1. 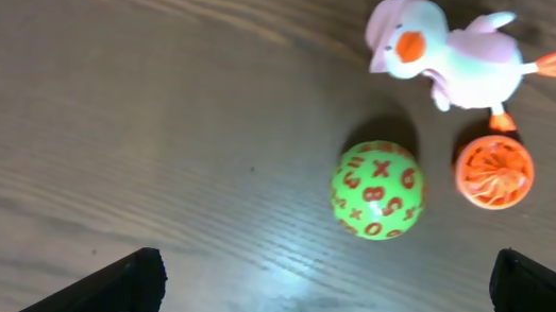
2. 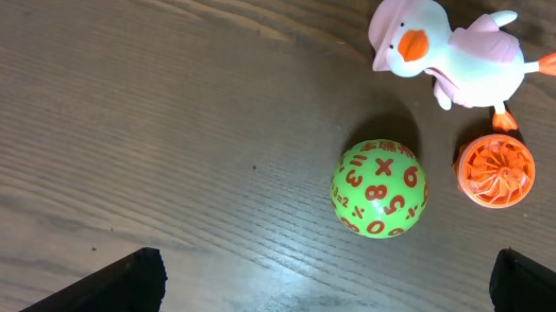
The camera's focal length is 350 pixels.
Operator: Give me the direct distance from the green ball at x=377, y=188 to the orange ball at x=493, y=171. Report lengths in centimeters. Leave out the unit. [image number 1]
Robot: 9.1
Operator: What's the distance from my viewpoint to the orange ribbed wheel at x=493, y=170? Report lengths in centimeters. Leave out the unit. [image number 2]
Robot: 23.7
